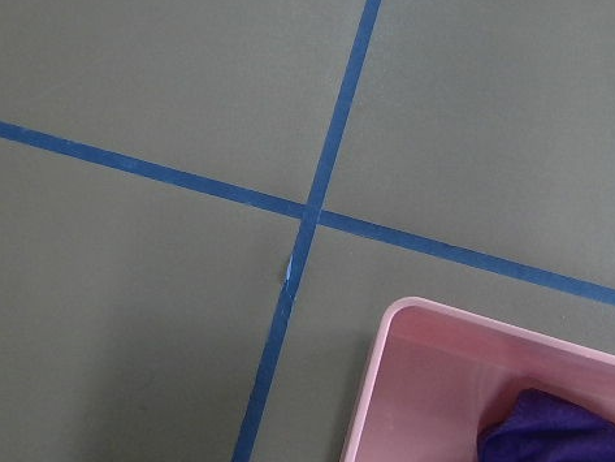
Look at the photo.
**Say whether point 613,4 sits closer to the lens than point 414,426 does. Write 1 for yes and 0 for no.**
0

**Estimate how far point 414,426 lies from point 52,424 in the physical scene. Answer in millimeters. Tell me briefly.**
Estimated: 212mm.

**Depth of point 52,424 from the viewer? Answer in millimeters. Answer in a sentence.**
It's roughly 359mm from the lens.

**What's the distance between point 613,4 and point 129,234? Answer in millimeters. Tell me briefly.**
Close to 373mm.

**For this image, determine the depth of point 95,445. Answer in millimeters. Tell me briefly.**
357mm or so.

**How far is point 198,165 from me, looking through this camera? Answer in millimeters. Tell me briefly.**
About 393mm.

